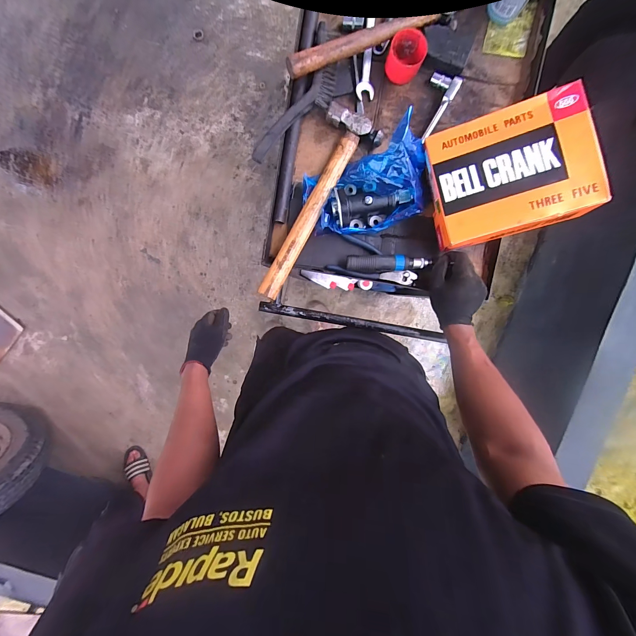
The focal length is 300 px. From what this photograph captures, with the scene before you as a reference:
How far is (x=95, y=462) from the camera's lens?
151.8 centimetres

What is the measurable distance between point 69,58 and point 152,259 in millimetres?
916

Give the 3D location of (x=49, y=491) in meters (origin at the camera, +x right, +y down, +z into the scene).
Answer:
(-1.190, 0.767, 1.323)

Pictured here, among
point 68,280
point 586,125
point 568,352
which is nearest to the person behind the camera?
point 586,125

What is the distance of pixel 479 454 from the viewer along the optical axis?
16.22 inches

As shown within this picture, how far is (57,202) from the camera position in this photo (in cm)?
140.6

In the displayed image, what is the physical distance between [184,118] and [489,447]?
1.646 metres

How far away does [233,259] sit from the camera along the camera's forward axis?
1.425 meters

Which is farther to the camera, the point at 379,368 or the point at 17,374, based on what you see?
the point at 17,374

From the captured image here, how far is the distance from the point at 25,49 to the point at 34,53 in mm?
39

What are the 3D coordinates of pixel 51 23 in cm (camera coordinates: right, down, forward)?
(-115.3, -127.4, 129.4)

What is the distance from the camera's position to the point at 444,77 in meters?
0.561

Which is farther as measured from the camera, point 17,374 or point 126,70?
point 17,374

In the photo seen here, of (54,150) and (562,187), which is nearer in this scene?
(562,187)

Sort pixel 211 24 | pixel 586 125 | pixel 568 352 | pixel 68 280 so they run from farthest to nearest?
pixel 68 280 > pixel 211 24 > pixel 568 352 > pixel 586 125

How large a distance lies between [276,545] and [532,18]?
90.6 centimetres

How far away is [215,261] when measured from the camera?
1.427 m

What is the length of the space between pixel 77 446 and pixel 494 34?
225.7cm

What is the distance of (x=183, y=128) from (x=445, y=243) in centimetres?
136.3

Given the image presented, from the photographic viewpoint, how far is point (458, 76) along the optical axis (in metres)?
0.560

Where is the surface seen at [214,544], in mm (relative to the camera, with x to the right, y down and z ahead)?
(-71, 156, 206)

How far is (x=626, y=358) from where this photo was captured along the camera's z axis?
93.6 cm

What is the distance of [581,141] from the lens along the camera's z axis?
1.483ft
